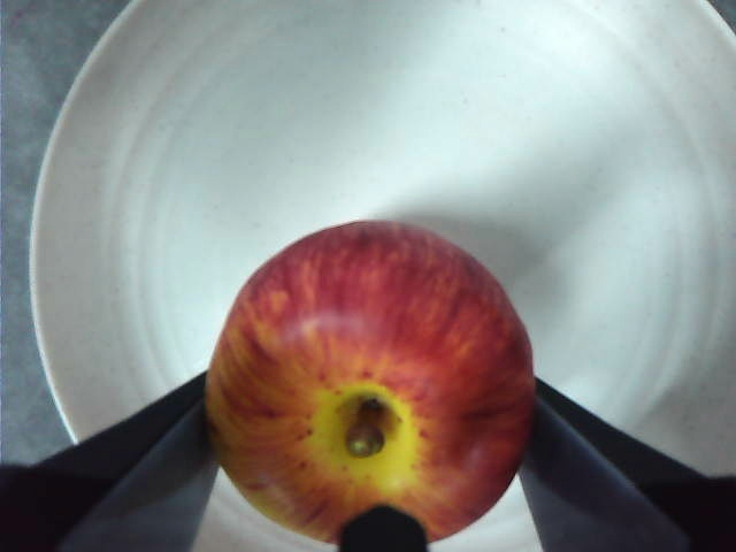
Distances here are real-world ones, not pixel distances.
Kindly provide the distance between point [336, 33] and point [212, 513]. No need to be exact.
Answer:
Around 154 millimeters.
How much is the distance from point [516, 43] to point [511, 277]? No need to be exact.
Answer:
They're about 68 millimeters apart.
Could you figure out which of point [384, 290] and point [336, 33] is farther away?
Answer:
Point [336, 33] is the farther one.
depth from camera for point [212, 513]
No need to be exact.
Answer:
About 165 millimeters from the camera.
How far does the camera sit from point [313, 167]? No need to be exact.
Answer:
The depth is 159 millimeters.
